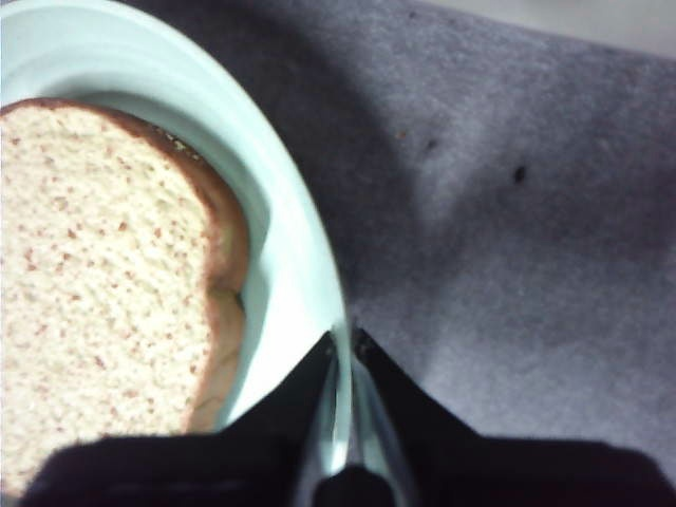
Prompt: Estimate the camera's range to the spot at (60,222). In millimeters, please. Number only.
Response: 157

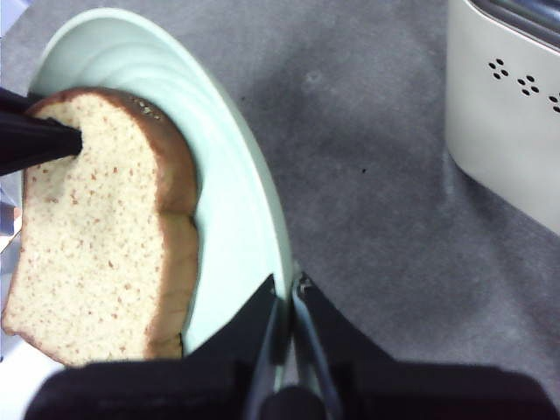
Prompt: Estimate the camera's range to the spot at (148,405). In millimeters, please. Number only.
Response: 53

